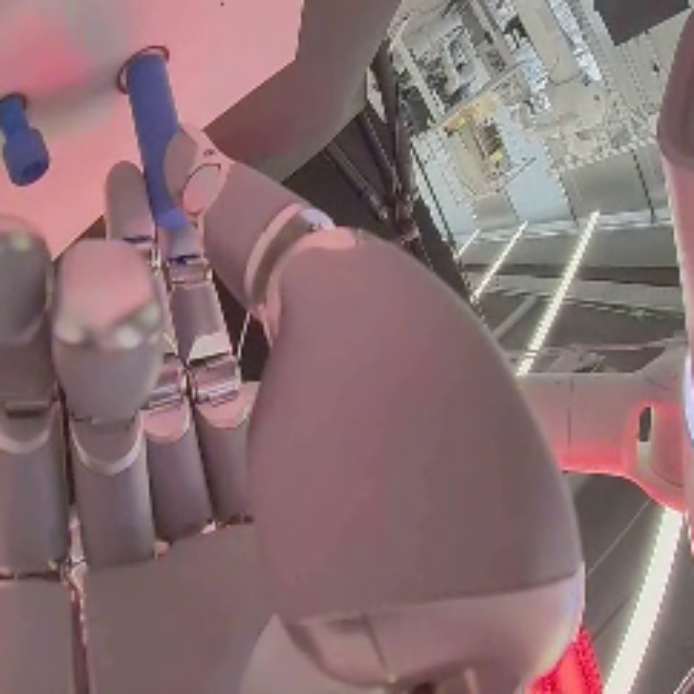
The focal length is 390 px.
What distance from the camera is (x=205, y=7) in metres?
0.12

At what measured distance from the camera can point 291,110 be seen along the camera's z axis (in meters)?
0.32

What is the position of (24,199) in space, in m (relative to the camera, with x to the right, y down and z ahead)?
(-0.134, -0.047, 0.119)

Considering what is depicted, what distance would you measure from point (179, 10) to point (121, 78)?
0.03 meters

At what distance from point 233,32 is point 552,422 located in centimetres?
42.5

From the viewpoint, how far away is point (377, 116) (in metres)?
0.66

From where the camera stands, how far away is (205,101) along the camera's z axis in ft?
0.60

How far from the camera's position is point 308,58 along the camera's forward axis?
24.1 cm

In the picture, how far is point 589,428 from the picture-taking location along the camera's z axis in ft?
1.27

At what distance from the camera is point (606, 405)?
1.259 feet

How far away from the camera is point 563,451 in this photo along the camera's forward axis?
1.322ft

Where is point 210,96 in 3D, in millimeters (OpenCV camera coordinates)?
(-72, -110, 183)

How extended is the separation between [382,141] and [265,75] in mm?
504

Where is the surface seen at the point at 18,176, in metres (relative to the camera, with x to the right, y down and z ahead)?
(-0.088, -0.035, 0.075)

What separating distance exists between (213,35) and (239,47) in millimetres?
28

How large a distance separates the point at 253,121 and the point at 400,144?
0.40 metres

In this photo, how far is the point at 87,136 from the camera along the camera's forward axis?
123 mm
